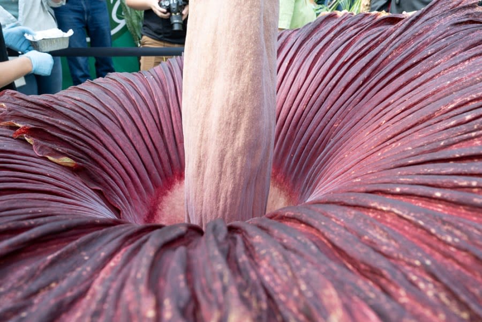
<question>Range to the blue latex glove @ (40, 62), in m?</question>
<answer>Roughly 2.322 metres.</answer>
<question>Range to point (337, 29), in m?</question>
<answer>Roughly 1.582 metres.</answer>
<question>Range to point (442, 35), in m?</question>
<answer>Roughly 1.410 metres.</answer>
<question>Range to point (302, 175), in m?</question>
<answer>Roughly 1.517 metres.</answer>
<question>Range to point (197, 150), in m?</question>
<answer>Roughly 1.361 metres.</answer>
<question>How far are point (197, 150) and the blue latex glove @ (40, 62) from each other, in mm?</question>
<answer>About 1244 millimetres.</answer>
